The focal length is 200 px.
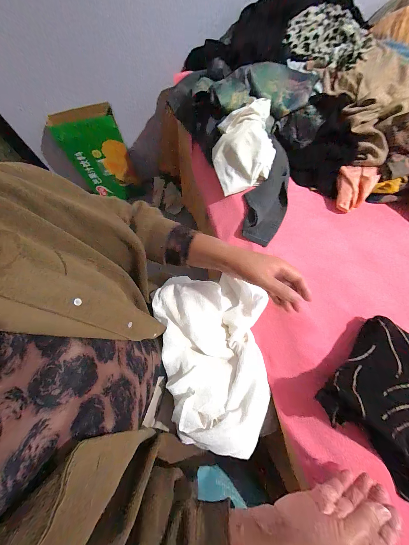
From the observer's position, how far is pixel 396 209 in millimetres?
520

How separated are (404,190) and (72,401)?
0.78 meters

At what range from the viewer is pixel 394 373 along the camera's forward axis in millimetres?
311

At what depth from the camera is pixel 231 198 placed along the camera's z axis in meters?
0.54

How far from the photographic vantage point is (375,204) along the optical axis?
0.54 m

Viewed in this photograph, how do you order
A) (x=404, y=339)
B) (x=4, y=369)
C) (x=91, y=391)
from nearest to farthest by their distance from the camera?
(x=4, y=369), (x=91, y=391), (x=404, y=339)

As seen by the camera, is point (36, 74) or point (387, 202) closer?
point (387, 202)

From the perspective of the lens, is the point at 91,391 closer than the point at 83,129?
Yes

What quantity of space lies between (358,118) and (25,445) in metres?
0.86

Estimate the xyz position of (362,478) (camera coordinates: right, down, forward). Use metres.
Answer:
(0.229, 0.300, 0.286)

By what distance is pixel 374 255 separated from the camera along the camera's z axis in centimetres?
47.7

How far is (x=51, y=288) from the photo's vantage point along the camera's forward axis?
0.20 meters

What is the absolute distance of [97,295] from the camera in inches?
9.53

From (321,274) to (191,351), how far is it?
0.34m

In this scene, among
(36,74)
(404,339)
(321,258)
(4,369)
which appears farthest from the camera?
(36,74)

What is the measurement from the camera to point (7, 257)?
17.0 centimetres

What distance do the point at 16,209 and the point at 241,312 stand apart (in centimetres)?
38.3

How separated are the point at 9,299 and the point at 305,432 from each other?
0.47 m

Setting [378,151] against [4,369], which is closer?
[4,369]

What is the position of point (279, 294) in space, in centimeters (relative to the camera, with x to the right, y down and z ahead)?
(11.7, 3.4, 30.8)

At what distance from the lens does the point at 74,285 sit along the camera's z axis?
0.22m

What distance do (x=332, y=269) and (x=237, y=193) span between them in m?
0.30

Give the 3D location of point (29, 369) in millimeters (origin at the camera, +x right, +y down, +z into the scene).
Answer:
(-154, 85, 173)
